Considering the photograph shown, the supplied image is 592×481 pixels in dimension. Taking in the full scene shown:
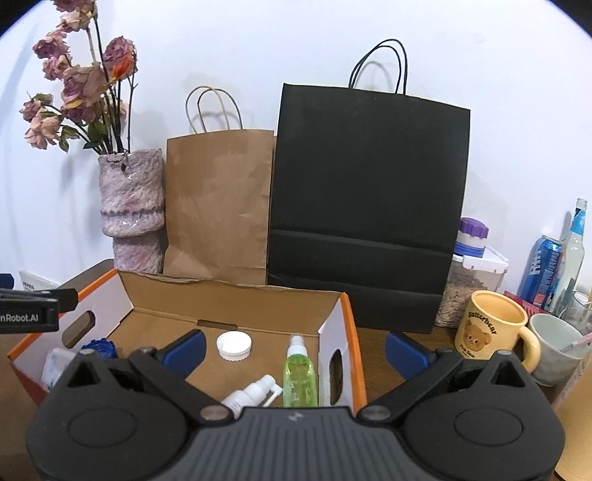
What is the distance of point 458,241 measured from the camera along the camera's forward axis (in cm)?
33.5

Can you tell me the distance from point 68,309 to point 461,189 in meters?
0.43

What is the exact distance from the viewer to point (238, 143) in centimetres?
37.6

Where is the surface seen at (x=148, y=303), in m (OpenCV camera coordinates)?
(-0.215, 0.053, 0.355)

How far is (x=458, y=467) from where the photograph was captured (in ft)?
0.11

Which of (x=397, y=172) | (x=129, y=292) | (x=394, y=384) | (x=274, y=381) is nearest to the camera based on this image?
(x=274, y=381)

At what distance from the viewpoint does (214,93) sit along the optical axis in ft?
1.31

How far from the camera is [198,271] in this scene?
1.440ft

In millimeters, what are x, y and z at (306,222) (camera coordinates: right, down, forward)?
(12, -58, 350)

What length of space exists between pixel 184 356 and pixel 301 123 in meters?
0.30

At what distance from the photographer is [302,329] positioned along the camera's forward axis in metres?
0.35

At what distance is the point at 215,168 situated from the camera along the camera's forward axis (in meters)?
0.39

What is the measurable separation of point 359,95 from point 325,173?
0.11m

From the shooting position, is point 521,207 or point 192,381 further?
point 521,207

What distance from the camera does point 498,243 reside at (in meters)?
0.41

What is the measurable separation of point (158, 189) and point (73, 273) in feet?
1.67

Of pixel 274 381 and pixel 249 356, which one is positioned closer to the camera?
pixel 274 381

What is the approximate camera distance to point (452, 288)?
0.36 m

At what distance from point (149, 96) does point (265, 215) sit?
0.36m

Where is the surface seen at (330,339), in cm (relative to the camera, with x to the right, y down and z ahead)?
(3.7, 8.1, 29.7)

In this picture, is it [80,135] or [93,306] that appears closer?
[93,306]

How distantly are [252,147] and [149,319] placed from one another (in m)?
0.29

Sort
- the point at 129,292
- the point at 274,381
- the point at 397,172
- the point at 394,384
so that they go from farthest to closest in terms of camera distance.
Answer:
the point at 129,292 > the point at 397,172 > the point at 394,384 > the point at 274,381
